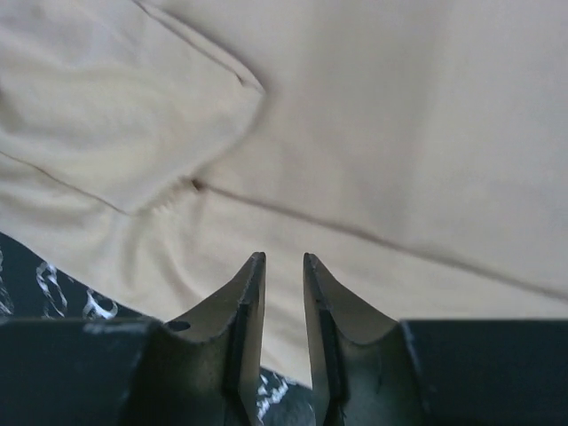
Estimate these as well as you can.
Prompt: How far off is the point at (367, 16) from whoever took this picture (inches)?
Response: 7.4 in, roughly.

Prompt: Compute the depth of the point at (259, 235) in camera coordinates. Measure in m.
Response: Roughly 0.225 m from the viewpoint.

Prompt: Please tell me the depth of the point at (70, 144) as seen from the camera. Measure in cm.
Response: I'd say 24.9 cm.

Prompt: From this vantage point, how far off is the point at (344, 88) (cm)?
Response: Approximately 19.8 cm.

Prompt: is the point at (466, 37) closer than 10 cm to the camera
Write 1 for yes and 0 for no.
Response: 0

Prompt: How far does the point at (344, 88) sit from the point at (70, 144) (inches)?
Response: My estimate is 7.8 in.

